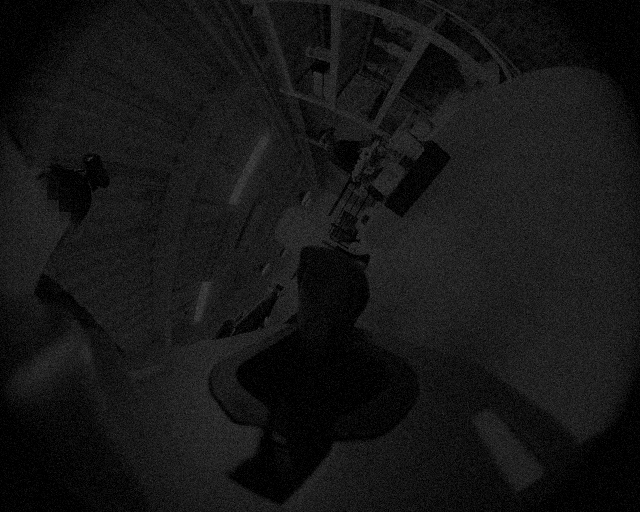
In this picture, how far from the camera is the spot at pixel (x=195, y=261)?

2.69 meters.

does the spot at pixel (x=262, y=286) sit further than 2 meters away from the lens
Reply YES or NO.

YES.

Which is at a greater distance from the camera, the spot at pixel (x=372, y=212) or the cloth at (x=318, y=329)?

The spot at pixel (x=372, y=212).

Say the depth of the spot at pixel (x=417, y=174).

0.37 meters.

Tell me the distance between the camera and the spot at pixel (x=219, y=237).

3.18 meters.

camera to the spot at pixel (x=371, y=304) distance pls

0.39 meters.

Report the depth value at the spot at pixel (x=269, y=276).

4.62 meters.

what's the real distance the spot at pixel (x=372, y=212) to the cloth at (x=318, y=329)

0.55 meters.

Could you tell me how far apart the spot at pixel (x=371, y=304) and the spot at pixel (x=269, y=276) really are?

4.59 meters.

